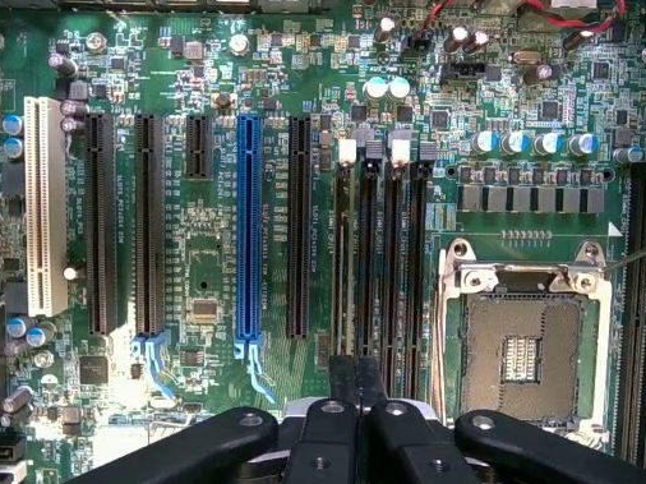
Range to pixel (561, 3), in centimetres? 17.5 cm
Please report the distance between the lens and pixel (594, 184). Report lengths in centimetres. 21.1 cm
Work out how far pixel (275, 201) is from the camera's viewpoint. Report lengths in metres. 0.206 m
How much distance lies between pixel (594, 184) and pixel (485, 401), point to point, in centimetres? 10.2 cm
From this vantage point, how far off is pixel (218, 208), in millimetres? 206 mm
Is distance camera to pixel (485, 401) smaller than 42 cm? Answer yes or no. Yes
